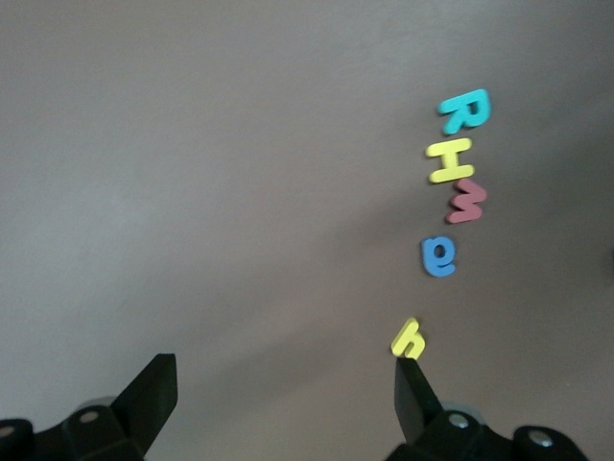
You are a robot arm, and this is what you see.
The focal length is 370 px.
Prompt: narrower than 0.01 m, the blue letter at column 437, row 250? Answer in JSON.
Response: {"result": false}

